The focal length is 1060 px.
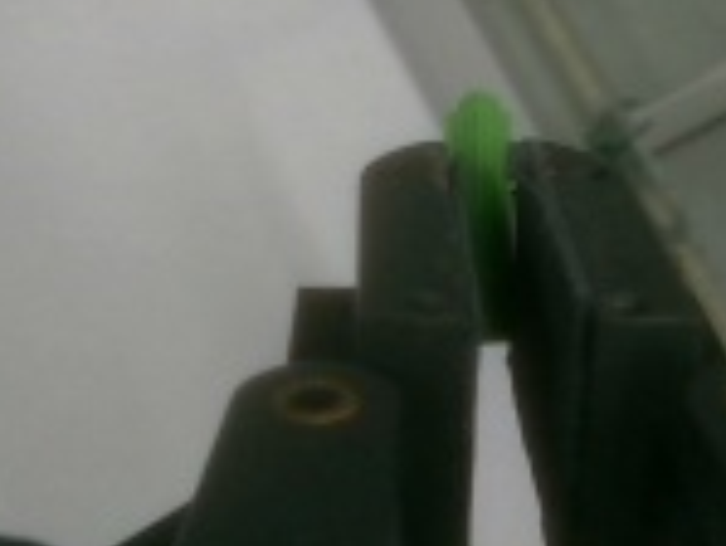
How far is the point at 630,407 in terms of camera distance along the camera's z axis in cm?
7.2

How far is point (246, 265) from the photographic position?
0.565 ft

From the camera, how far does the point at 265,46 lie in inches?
6.96

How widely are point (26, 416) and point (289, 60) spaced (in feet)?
0.232

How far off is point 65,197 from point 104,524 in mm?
51

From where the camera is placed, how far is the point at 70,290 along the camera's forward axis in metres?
0.171

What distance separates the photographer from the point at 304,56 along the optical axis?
0.177 metres

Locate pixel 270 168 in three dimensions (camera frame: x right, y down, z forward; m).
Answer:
(-0.015, -0.018, 0.174)

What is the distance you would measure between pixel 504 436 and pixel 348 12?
7.4 centimetres

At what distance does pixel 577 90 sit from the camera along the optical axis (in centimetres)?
13.6

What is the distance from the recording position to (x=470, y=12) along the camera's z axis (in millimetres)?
177

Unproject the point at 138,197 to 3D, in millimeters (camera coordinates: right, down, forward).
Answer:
(-36, -13, 173)

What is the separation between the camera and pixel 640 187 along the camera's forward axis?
13.8 centimetres

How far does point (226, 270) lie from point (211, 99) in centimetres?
2.9

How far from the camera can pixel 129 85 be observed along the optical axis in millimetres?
176

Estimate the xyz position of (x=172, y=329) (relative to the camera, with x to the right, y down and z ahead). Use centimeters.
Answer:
(-3.0, 0.8, 17.1)
